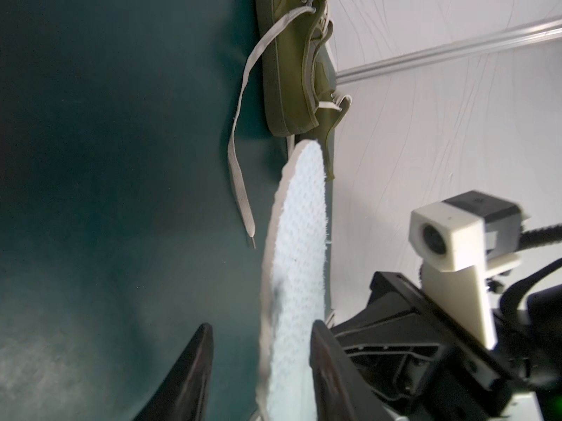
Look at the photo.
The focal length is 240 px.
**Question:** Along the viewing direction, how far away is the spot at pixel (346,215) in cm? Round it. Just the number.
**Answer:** 80

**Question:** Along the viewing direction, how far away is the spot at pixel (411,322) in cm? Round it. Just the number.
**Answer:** 16

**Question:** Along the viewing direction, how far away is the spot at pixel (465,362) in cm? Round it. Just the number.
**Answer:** 14

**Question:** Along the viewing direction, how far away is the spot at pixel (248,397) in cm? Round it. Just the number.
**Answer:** 32

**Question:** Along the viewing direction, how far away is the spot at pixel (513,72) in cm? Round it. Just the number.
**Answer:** 65

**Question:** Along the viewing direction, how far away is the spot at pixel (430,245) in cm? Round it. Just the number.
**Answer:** 14

